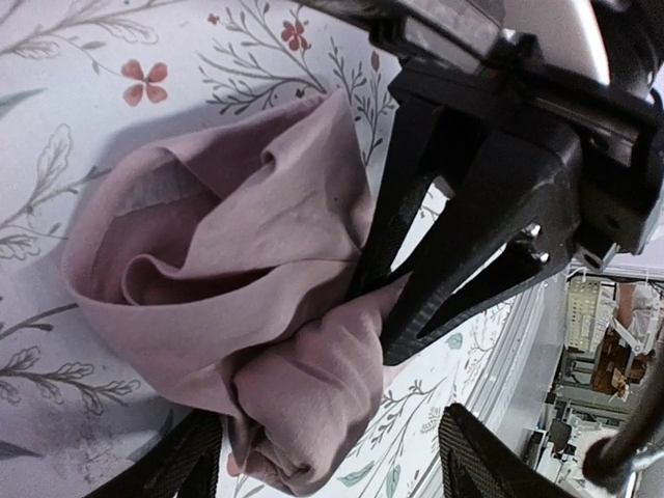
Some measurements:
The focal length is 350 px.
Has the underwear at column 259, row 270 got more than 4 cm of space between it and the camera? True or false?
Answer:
true
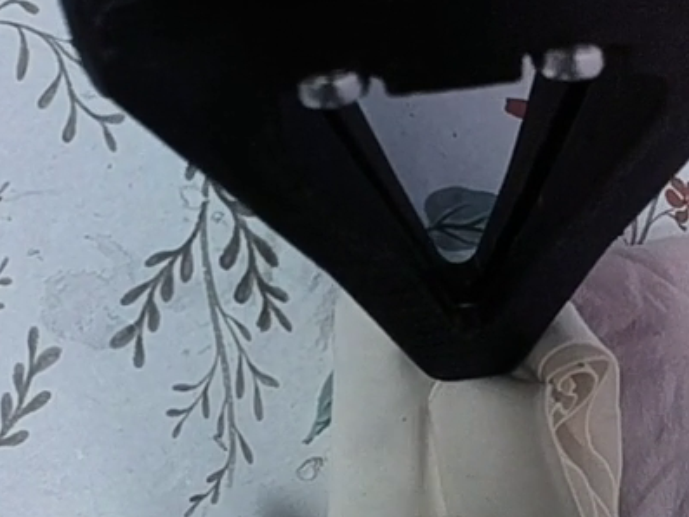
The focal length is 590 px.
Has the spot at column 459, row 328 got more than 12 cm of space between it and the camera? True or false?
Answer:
false
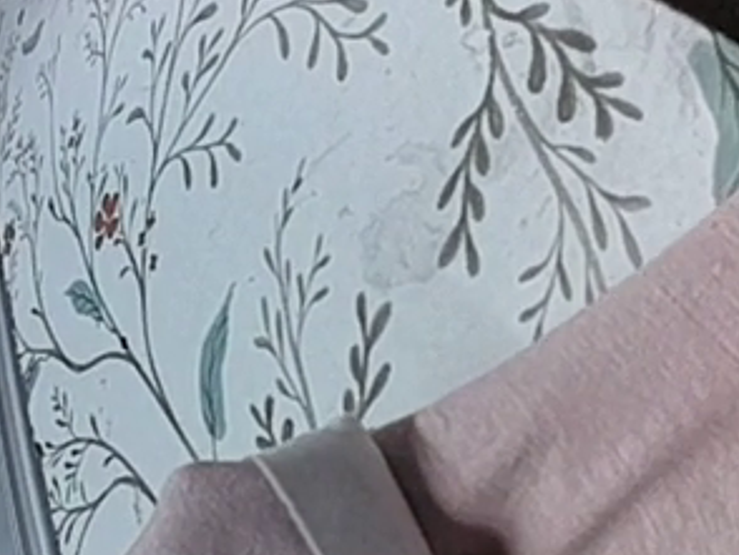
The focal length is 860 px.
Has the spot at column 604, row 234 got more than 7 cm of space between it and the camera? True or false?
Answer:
true
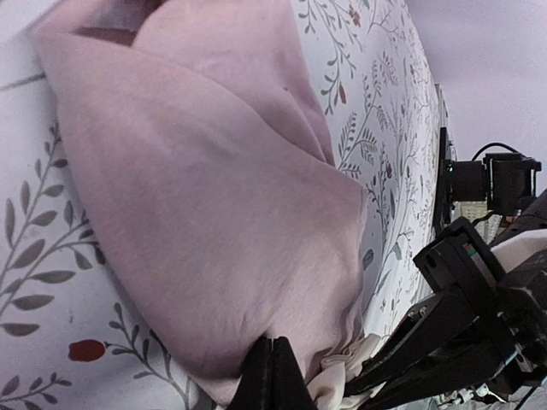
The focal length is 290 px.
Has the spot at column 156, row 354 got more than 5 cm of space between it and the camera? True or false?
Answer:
true
